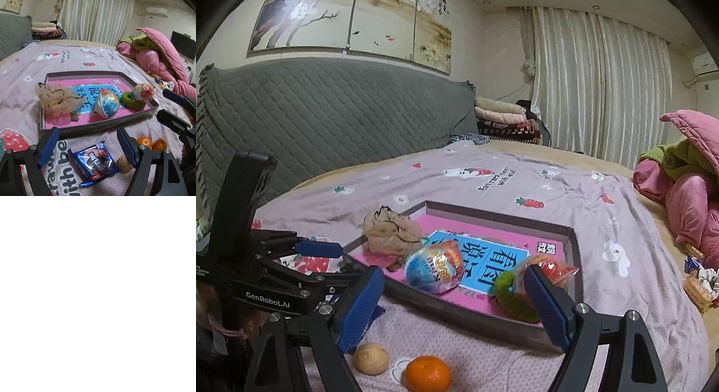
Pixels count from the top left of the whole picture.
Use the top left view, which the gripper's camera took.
- Depth reading at the snack packet @ [95, 161] (mm)?
- From where the picture was taken, the snack packet @ [95, 161] is about 115 mm away.
- From the camera, how far is the surface at [15, 144] (mm)?
- In this image, the depth of the surface at [15, 144] is roughly 99 mm.
- Find the depth of the surface at [93, 143]. [mm]
- The camera is separated from the surface at [93, 143] by 155 mm.
- Quick one: depth of the surface at [34, 98] (mm)?
- Looking through the camera, the surface at [34, 98] is about 211 mm away.
- The surface at [60, 67] or the surface at [113, 170]: which one is nearer the camera?
- In this photo, of the surface at [60, 67] and the surface at [113, 170], the one closer to the camera is the surface at [113, 170].
- Compute the depth of the surface at [44, 59] in camera coordinates. [mm]
- Measured from the camera, the surface at [44, 59] is 427 mm away.
- Tell me the distance between the surface at [15, 144] and the snack packet @ [95, 161]. [mm]
- distance from the surface at [15, 144] to the snack packet @ [95, 161] is roughly 144 mm
- How much is the distance from the surface at [86, 39] to the surface at [113, 170] (mm)?
- The straight-line distance between the surface at [86, 39] and the surface at [113, 170] is 2913 mm.
